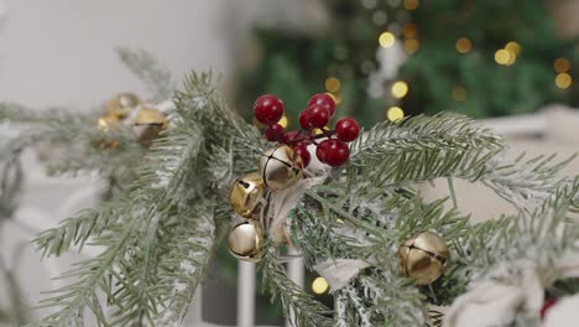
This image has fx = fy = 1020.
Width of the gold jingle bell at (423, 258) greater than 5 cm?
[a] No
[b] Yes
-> [a]
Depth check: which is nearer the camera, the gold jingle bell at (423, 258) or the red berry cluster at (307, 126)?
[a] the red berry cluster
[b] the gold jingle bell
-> [b]
